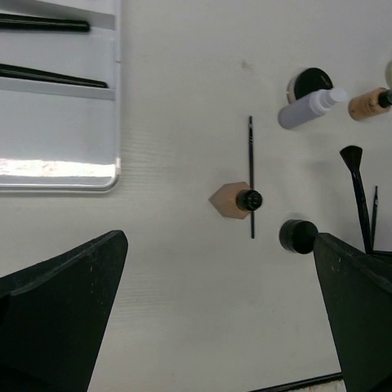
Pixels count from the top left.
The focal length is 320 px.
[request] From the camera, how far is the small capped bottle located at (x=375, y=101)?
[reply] About 434 mm
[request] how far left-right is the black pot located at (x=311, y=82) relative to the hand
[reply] Right: 112 mm
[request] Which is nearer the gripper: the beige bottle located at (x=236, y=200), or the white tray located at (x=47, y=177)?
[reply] The beige bottle
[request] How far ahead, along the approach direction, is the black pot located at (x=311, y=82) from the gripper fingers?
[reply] About 320 mm
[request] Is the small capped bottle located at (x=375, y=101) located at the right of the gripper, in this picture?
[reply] Yes
